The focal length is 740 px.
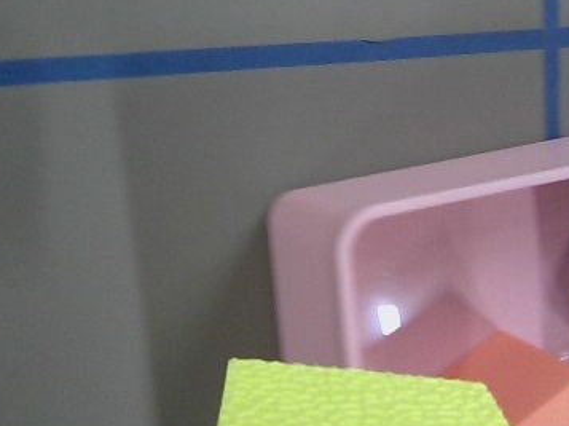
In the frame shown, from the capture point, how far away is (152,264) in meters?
0.310

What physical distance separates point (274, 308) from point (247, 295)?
0.014 metres

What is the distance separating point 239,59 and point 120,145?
0.061 meters

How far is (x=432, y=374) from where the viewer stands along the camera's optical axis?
36.5 cm

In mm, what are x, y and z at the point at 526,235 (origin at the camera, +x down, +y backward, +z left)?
(11, -372, -122)

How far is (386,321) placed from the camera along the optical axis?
352 millimetres

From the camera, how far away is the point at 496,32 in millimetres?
351

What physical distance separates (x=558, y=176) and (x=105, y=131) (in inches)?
6.78

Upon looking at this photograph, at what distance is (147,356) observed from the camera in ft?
1.035

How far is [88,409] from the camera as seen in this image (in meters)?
0.311

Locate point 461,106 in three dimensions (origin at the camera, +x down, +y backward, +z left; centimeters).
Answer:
(-5.1, -35.1, -8.5)

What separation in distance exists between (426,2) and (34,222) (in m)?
0.197

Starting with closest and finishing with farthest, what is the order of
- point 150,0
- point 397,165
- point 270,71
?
1. point 150,0
2. point 270,71
3. point 397,165

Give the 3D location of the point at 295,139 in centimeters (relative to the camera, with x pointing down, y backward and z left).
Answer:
(-3.2, -32.5, -0.5)

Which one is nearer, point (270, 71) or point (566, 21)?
point (270, 71)

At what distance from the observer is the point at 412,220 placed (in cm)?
34.9

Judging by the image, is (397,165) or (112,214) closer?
(112,214)

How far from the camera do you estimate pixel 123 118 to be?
298 millimetres

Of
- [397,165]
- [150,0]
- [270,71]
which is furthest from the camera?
[397,165]

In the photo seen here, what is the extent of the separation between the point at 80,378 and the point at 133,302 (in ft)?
0.120

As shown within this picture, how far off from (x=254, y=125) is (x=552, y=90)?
0.158 metres

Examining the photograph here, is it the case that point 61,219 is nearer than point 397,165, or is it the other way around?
point 61,219

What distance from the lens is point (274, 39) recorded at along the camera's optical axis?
1.033 ft
